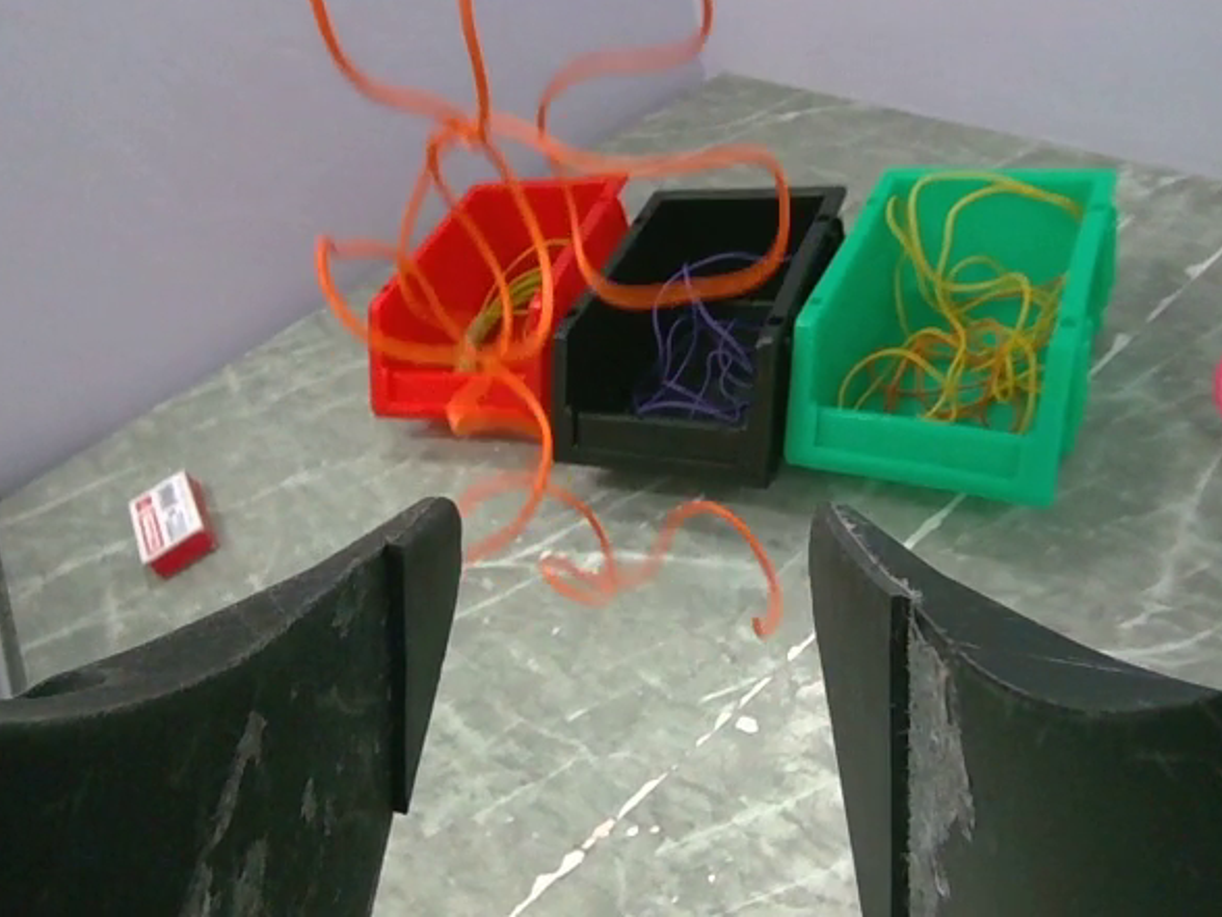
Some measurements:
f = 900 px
[request] Which is farther away in this picture, the black bin @ (628, 427) or the small red box @ (169, 520)?
[reply] The small red box is farther.
[request] Set the gripper width for the small red box @ (169, 520): how wide is it?
[reply] Around 43 mm across.
